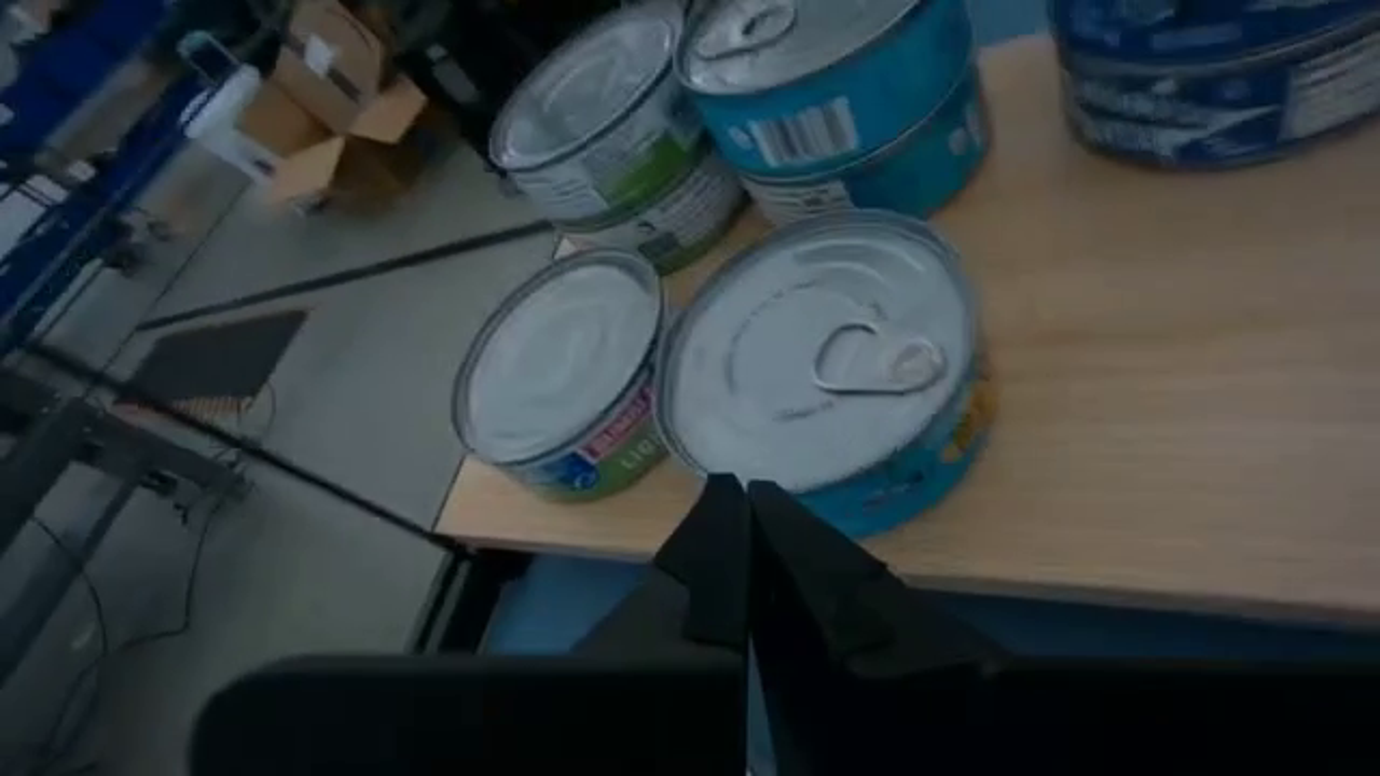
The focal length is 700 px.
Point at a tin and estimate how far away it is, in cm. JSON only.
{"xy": [826, 397], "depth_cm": 17.3}
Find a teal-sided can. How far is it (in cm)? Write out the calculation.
Pixel: (917, 171)
Edge pixels: (777, 223), (987, 122)
Apparent size = √((987 − 777)² + (223 − 122)²) = 233 px
Real size ≈ 7.1 cm
Depth = focal length × real size / apparent size = 700 × 7.1 / 233 = 21.3 cm
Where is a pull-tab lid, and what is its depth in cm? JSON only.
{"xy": [760, 42], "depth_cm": 21.1}
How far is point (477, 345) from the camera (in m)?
0.254
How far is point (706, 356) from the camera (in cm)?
19.9
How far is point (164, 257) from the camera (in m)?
4.139
